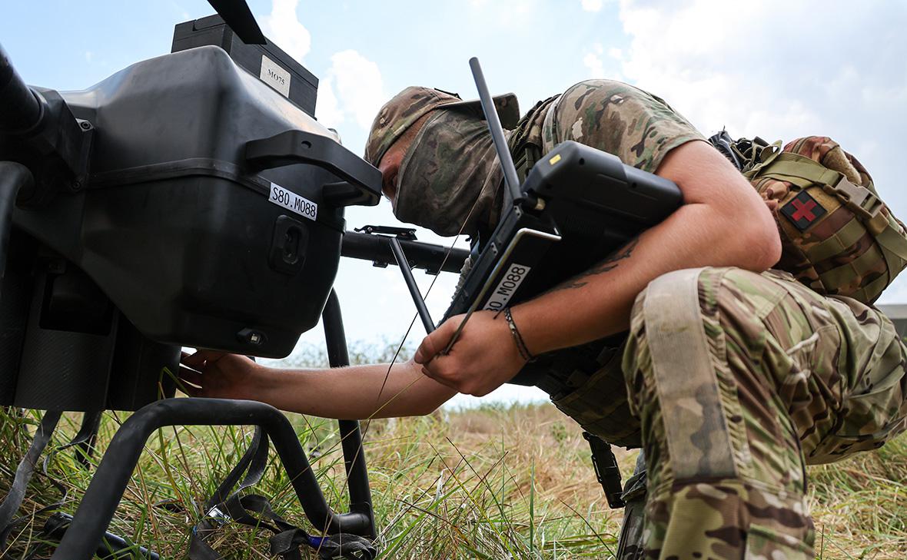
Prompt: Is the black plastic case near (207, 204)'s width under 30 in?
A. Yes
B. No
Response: A.

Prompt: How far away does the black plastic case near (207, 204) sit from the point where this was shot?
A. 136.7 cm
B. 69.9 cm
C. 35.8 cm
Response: A.

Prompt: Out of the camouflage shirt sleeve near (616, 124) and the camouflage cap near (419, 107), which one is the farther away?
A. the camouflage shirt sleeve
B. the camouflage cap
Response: B.

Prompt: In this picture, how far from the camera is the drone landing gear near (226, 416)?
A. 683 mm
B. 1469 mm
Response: B.

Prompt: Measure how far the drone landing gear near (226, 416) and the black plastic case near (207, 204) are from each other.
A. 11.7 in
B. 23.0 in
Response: A.

